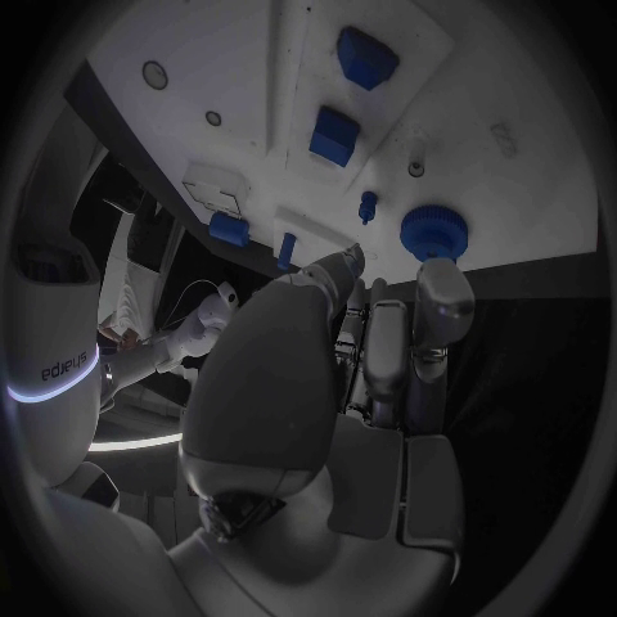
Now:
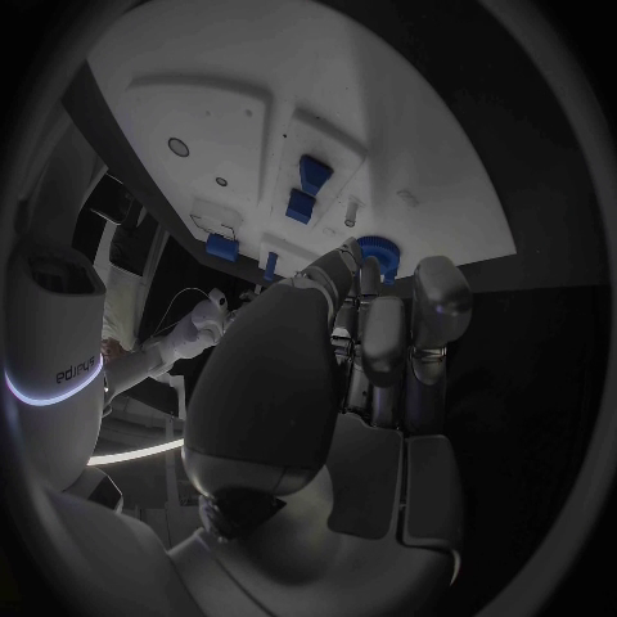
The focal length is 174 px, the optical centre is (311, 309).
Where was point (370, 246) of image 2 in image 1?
[429, 219]
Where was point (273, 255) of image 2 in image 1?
[289, 237]
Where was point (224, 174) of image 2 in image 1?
[216, 105]
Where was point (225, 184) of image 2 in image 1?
[219, 122]
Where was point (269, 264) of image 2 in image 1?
[284, 250]
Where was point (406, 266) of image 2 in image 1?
[469, 257]
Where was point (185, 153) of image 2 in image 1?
[163, 83]
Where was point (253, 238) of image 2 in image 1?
[265, 217]
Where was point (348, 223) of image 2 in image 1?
[413, 170]
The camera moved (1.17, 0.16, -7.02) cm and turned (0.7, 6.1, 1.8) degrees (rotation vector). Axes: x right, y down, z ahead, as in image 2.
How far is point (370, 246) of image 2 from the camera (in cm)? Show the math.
In image 1: (429, 219)
Lens distortion: too large to triangulate
Depth by eye ~ 18.6 cm
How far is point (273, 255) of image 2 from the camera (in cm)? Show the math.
In image 1: (289, 237)
Lens distortion: too large to triangulate
Depth by eye ~ 27.5 cm
